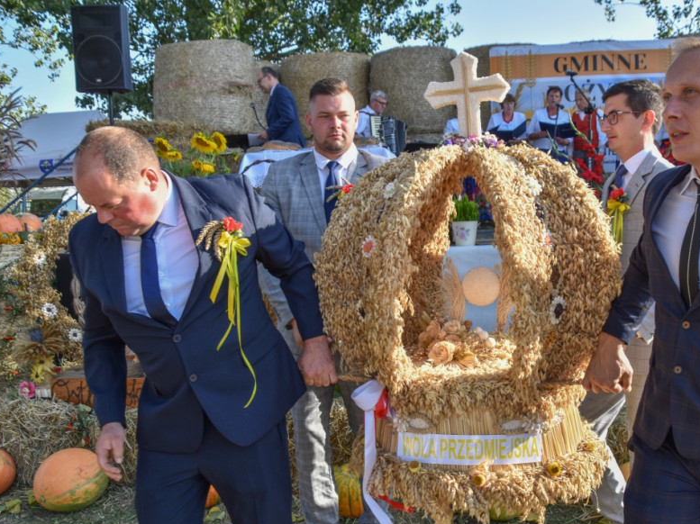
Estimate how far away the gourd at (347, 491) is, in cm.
395.1
